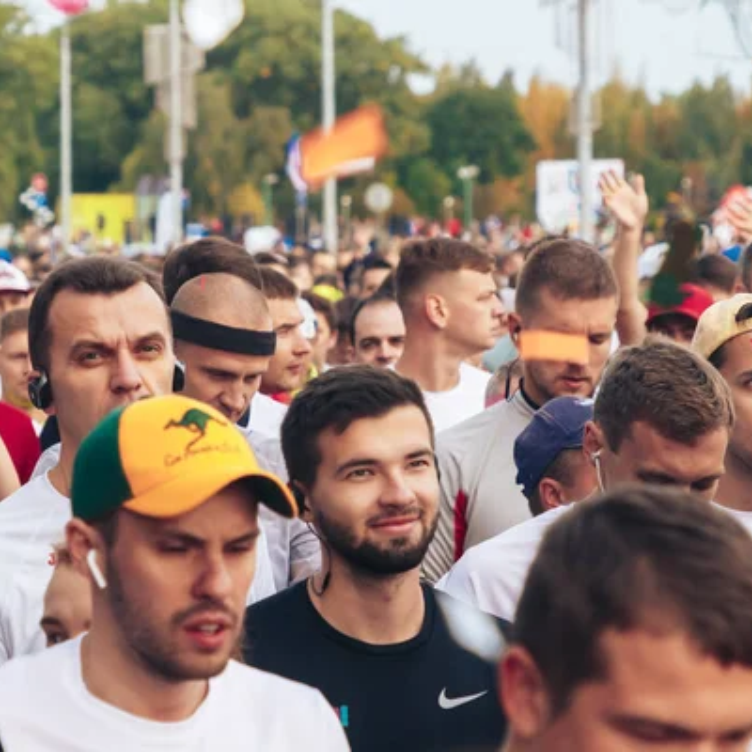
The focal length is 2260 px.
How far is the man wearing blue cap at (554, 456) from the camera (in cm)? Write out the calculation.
Edges: (554, 398), (554, 507)
Physical size ≈ 31.0 cm
Size in pixels = 507 − 398 = 109 px
Distance = focal length × physical size / size in pixels = 2260 × 31.0 / 109 = 642.8 cm
